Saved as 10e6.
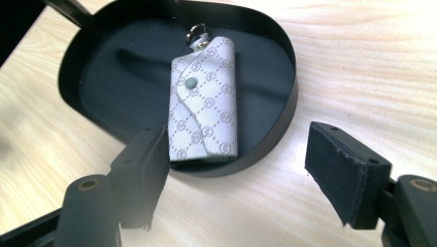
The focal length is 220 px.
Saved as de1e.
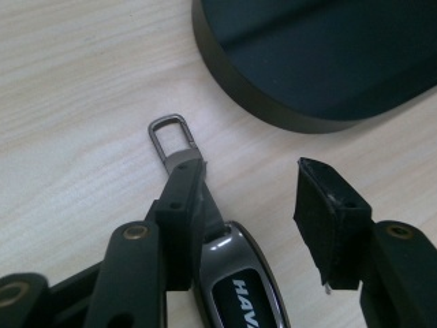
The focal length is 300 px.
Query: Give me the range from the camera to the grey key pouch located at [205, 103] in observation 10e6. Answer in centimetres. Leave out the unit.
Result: 18.4
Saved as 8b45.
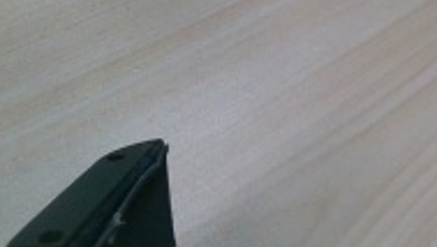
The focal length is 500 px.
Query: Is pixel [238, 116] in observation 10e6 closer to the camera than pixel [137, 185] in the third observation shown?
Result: No
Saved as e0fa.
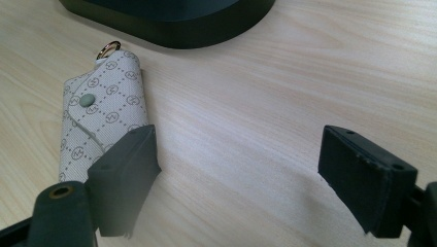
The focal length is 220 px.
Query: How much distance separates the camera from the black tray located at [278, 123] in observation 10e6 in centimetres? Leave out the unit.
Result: 15.6
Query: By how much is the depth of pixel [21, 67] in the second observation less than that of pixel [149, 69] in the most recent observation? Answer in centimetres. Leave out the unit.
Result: 3.5
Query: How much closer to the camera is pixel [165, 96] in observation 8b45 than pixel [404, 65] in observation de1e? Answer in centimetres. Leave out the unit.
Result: 4.3
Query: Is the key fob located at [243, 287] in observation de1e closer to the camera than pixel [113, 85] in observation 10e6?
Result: Yes
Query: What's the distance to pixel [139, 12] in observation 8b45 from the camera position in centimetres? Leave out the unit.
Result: 17.7
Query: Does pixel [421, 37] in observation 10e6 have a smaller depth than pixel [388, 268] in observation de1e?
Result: No
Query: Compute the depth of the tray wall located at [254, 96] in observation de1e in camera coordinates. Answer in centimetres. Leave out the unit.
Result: 15.8
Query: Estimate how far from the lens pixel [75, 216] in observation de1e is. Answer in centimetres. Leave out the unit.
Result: 15.3
